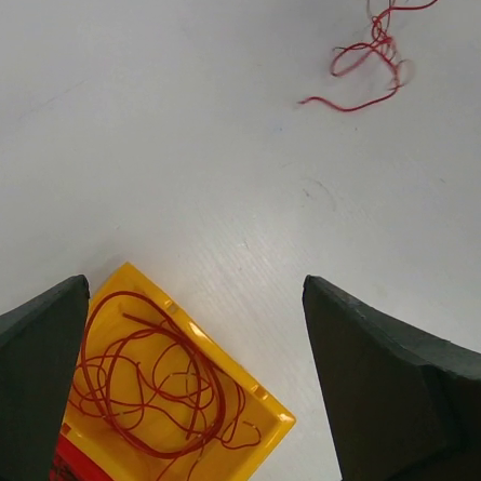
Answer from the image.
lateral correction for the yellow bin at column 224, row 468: Right.
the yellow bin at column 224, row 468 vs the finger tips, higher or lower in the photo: Lower.
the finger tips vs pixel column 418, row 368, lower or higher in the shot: Higher.
